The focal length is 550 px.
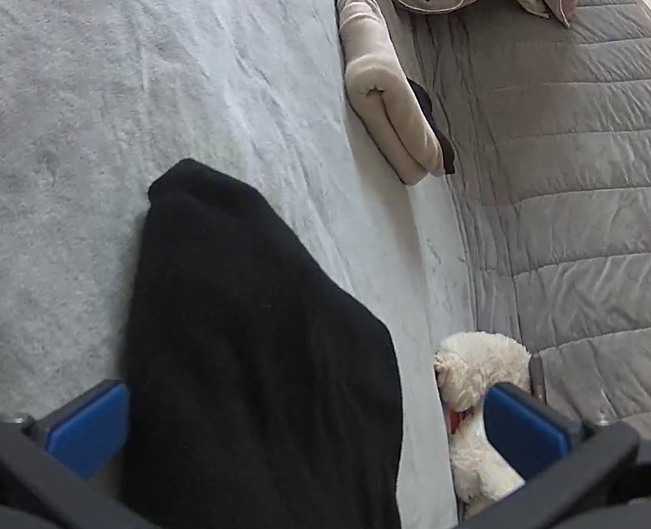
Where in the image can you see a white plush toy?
(475, 400)

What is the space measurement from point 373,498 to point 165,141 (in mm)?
185

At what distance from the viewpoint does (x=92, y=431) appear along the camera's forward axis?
0.112 m

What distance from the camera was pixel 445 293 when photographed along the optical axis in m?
0.720

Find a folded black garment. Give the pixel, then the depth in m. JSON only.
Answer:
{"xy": [255, 364], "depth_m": 0.180}

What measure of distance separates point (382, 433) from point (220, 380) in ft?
0.414

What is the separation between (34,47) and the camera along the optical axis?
0.147 m

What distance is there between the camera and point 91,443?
0.365ft

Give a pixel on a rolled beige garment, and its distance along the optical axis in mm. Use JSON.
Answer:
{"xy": [387, 92], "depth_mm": 523}

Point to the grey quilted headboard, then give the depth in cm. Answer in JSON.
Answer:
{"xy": [644, 217], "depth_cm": 88.0}

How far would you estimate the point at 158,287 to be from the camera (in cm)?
16.5

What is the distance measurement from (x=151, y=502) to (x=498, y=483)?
19.23 inches

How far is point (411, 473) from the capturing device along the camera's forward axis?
1.331 ft

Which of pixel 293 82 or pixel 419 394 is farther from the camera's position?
pixel 419 394

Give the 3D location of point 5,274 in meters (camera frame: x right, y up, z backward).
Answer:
(-0.083, -0.003, -0.126)

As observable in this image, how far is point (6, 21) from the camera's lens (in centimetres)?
13.6

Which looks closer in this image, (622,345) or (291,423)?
(291,423)

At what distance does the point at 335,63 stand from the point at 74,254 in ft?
1.329

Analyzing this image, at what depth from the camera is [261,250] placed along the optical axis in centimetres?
19.2

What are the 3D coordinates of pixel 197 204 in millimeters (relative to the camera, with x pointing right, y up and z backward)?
(-42, 20, -177)

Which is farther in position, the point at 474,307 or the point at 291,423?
the point at 474,307
